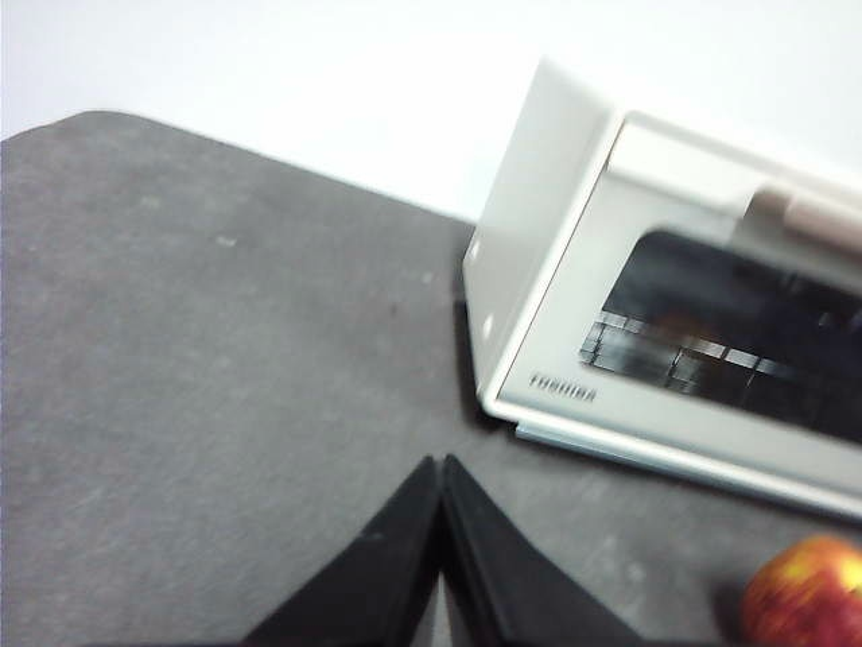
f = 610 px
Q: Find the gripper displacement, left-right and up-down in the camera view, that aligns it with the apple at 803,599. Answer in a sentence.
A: To center the apple at 803,599 on the tool axis, the gripper moves 0.161 metres to the right and 0.140 metres down.
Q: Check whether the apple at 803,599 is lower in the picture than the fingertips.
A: Yes.
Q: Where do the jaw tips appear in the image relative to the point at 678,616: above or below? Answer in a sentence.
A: In the image, the jaw tips are above the point at 678,616.
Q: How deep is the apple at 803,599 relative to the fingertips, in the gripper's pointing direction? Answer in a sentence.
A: The fingertips would come level with the apple at 803,599 after a forward move of 0.109 metres.
